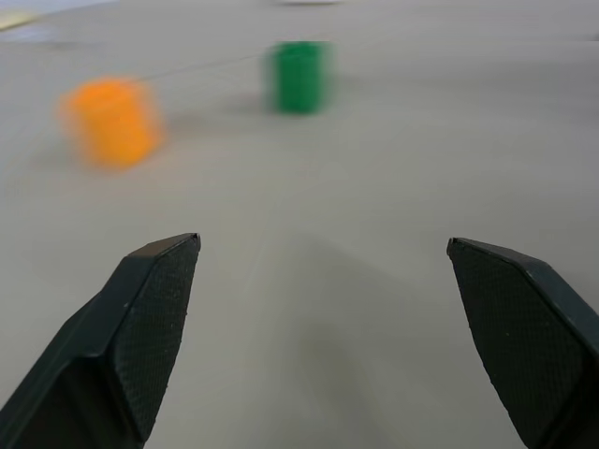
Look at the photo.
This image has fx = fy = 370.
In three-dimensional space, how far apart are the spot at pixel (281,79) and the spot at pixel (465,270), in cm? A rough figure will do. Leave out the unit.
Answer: 20
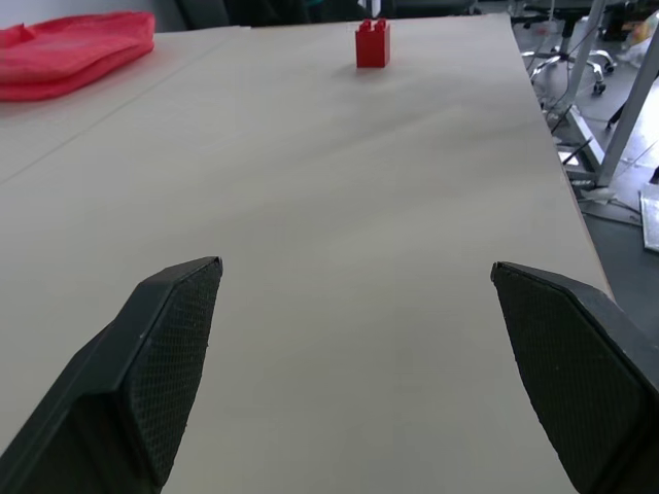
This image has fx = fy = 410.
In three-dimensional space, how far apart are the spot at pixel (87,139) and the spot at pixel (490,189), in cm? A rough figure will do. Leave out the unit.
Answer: 37
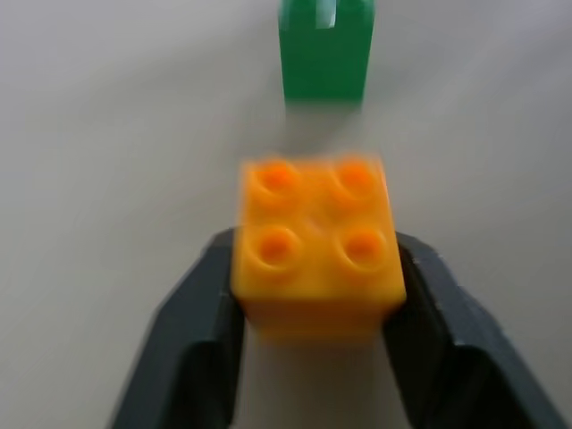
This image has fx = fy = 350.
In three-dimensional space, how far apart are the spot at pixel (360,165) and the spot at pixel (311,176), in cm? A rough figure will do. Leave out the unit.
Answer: 1
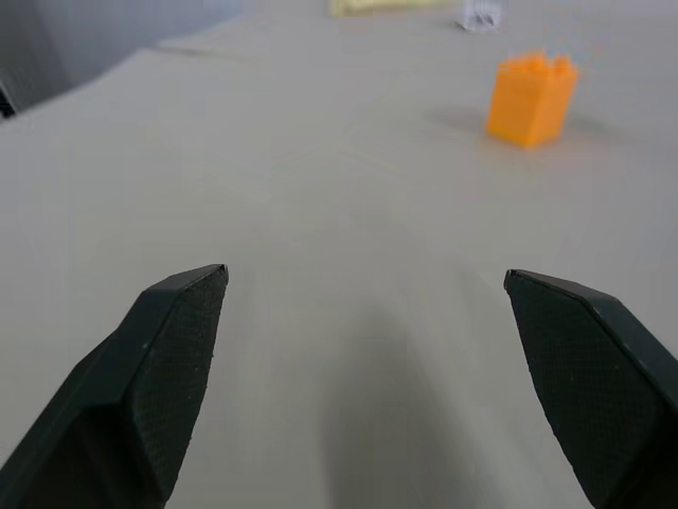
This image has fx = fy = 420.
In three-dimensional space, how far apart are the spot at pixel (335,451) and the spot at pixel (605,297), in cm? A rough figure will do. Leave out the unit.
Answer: 7
